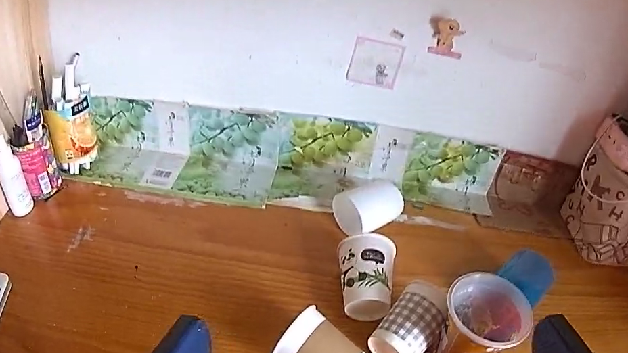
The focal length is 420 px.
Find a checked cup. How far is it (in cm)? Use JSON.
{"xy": [407, 325], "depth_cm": 42.0}
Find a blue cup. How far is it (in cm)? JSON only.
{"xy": [527, 276], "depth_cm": 51.4}
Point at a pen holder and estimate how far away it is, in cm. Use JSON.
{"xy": [38, 165], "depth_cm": 48.2}
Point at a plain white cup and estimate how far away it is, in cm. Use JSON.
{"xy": [368, 205], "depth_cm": 57.0}
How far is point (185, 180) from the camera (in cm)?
61.8
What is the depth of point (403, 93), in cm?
61.1
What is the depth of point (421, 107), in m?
0.625
